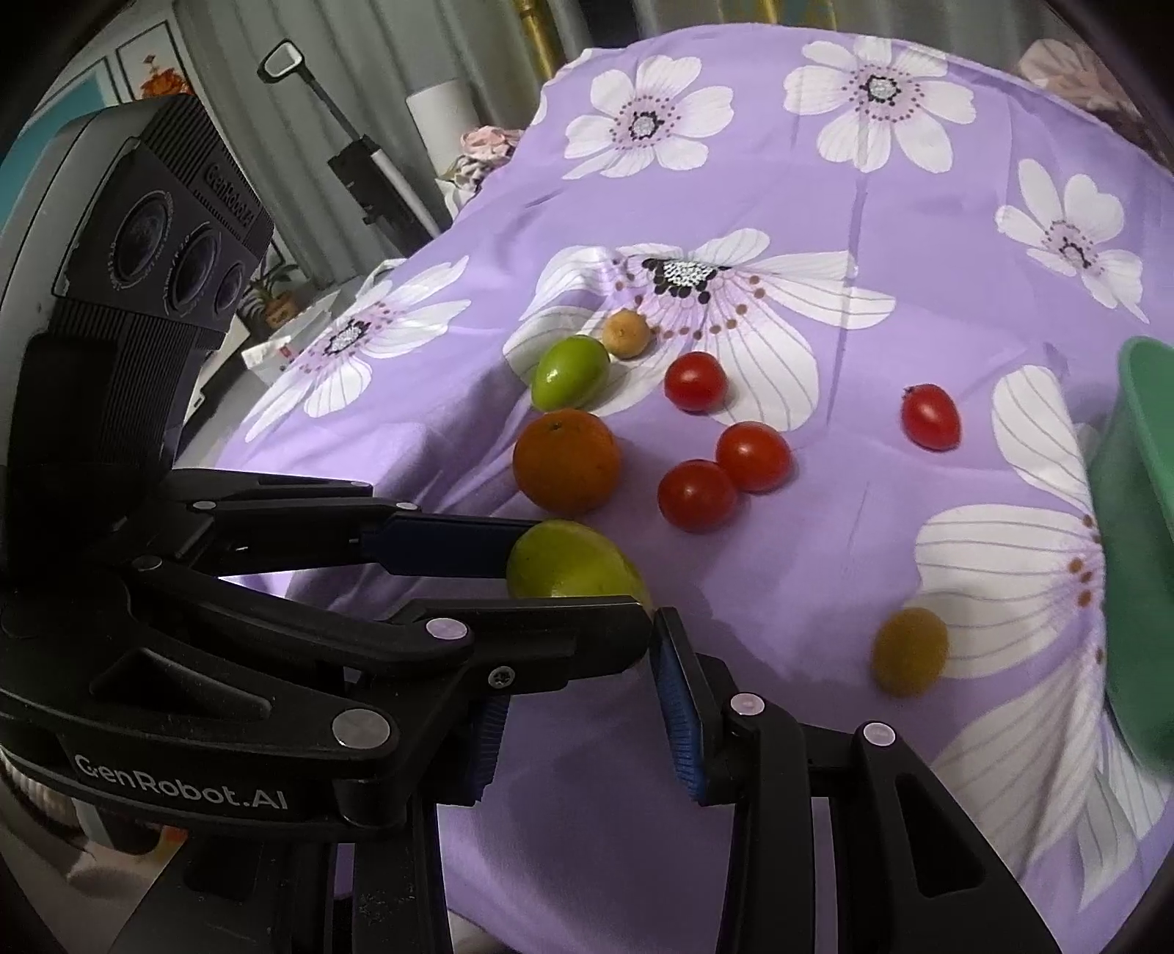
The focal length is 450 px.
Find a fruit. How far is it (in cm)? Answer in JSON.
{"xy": [564, 455], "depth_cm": 16.3}
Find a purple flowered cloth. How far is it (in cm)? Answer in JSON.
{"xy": [858, 220], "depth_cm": 28.8}
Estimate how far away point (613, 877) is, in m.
0.098
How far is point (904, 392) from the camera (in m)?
0.163
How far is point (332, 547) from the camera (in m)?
0.113
